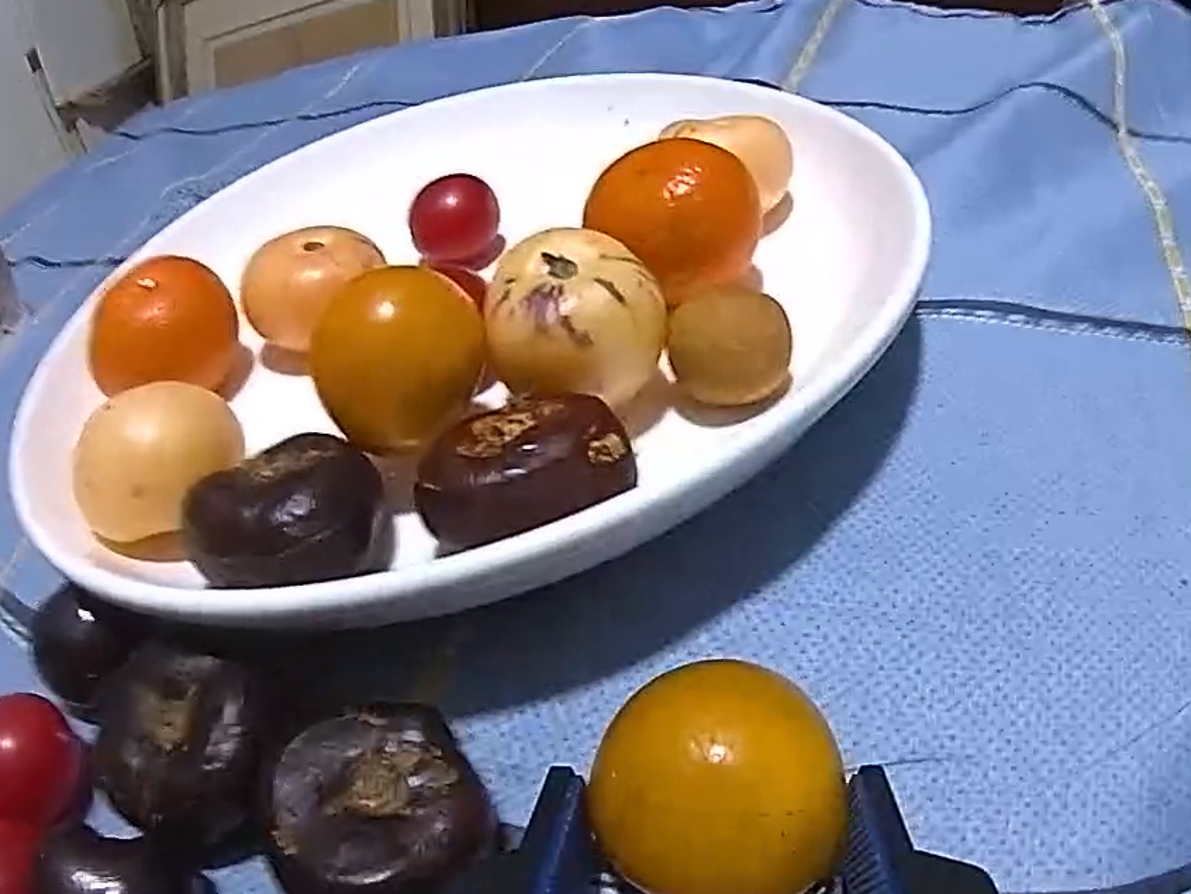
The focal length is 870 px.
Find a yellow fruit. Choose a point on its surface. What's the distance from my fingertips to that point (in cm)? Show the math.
Where the fingertips would meet: at (726, 812), depth ≈ 12.9 cm
Yellow fruit: at (717, 780), depth ≈ 10.7 cm
Ahead = object depth − fingertip depth = 10.7 − 12.9 = -2.2 cm
Right of the fingertips ≈ -0.1 cm
Down from the fingertips ≈ -1.0 cm
Distance = √(ahead² + right² + down²) = √((-2.2)² + (-0.1)² + (-1.0)²) = 2.4 cm
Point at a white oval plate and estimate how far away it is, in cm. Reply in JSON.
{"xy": [851, 247], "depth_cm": 21.2}
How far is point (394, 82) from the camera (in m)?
0.43
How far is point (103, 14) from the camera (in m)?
0.99
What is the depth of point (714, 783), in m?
0.11
